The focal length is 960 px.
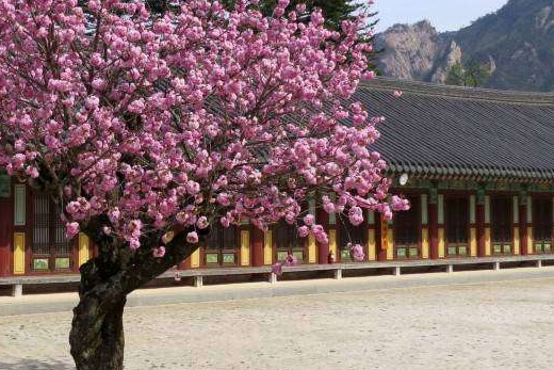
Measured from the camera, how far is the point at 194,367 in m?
13.2

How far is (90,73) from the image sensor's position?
948 centimetres

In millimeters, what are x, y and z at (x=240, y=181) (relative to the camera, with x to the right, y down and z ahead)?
(-372, -33, 9690)

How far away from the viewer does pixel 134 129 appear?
31.9 feet

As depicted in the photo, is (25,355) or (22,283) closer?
(25,355)

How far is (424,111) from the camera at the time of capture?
34.4 m

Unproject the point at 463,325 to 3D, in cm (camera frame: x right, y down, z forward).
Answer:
(342, 257, 1821)

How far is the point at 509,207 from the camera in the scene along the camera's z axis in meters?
33.0

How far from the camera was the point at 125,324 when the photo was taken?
57.8 feet

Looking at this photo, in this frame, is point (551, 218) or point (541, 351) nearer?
point (541, 351)

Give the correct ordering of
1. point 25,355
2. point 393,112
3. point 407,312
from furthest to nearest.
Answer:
point 393,112
point 407,312
point 25,355

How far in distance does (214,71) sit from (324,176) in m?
1.64

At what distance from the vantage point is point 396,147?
28.5 m

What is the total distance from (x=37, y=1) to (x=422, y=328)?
1101cm

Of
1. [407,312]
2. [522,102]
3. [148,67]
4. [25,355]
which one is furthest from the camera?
[522,102]

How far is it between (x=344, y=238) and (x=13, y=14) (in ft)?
65.6

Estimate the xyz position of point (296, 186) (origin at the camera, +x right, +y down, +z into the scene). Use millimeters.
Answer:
(204, 9, 10232)

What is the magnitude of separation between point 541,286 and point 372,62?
23.5 metres

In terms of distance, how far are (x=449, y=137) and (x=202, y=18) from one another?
22704mm

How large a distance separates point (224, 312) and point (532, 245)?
16.6m

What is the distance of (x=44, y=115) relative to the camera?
29.5 feet

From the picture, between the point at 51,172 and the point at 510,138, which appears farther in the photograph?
the point at 510,138

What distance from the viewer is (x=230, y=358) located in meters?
14.0
